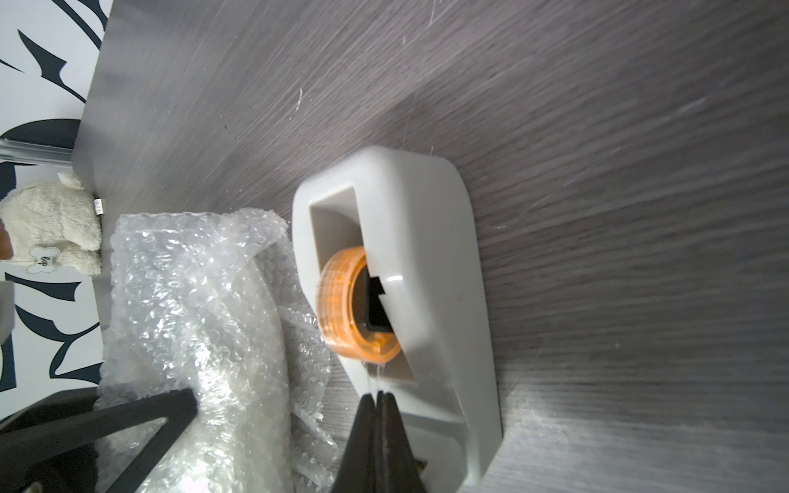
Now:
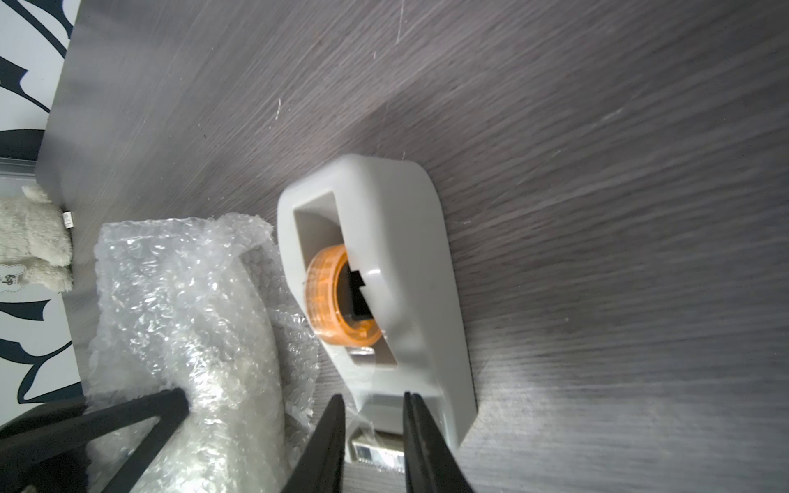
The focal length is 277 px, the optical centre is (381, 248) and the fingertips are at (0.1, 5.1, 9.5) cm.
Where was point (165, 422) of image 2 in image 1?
[172, 423]
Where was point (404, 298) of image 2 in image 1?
[427, 309]
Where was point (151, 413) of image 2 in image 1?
[158, 414]
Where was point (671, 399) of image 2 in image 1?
[749, 452]
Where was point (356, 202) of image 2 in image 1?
[378, 200]
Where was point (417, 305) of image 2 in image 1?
[441, 318]
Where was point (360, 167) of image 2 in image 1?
[383, 161]
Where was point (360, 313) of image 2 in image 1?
[376, 323]
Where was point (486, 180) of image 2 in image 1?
[526, 181]
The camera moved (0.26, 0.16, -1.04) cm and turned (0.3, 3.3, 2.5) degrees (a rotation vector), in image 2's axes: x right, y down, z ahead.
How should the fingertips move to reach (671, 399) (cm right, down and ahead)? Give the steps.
Same point in image 1: (749, 452)
Lens distortion: small
With the camera's turn undone = (749, 452) rotated by (-0.3, -3.3, -2.5) degrees = (717, 425)
Shift in x = 717 - 671 = 46 px
Pixels from centre = 717 - 381 = 336 px
Depth = (focal length × move right - pixels from centre × move ahead) / shift = (277 × 0.26 - 336 × (-1.04)) / 46 = (72.02 - (-349.44)) / 46 = 421.46 / 46 = 9.2 cm
Right of the camera ≈ 9.7 cm
Down from the camera ≈ 4.6 cm
Offset = (right, down, depth) - fingertips = (9.7, 4.6, 9.2) - (0.1, 5.1, 9.5) = (9.6, -0.5, -0.3) cm
Between the fingers? no
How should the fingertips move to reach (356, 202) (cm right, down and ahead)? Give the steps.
Same point in image 1: (378, 200)
Lens distortion: small
With the camera's turn undone = (378, 200) rotated by (-0.3, -3.3, -2.5) degrees = (360, 202)
Shift in x = 360 - 356 = 4 px, too small to triangulate
Estimated depth ≈ 9.5 cm
Right of the camera = (x - centre x) × depth / focal length = (356 - 381) × 9.5 / 277 = -0.9 cm
Down from the camera = (y - centre y) × depth / focal length = (202 - 248) × 9.5 / 277 = -1.6 cm
Offset = (right, down, depth) - fingertips = (-0.9, -1.6, 9.5) - (0.1, 5.1, 9.5) = (-1.0, -6.7, 0.0) cm
Between the fingers? no
